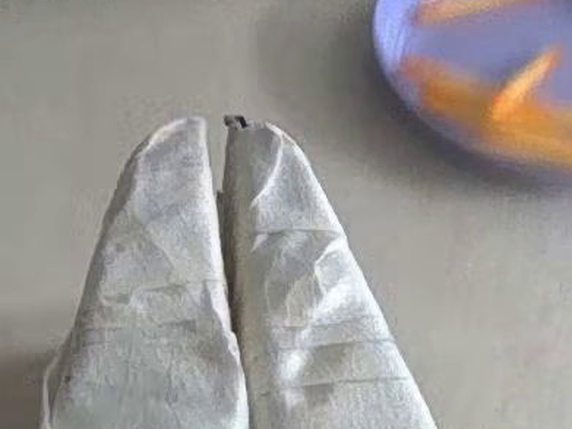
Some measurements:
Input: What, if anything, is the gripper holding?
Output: The gripper does not appear to be holding any object.
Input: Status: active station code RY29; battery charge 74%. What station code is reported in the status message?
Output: RY29
Input: Which object lies further away from the lens, the spot at [502, 401] or the spot at [470, 9]?
Output: the spot at [470, 9]
Input: Let me know the depth of the plate @ [556, 63]. Roughly is fine.
Output: about 57 cm
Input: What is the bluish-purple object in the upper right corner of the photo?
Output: A plate
Input: Tell me how far it is between the plate @ [556, 63] and the spot at [13, 24]. Roughly is fine.
Output: about 31 cm
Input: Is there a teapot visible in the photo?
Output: No, there is no teapot visible in the photo.
Input: Can you tell how far the spot at [414, 2] is from the camera? Roughly is fine.
Output: about 57 cm
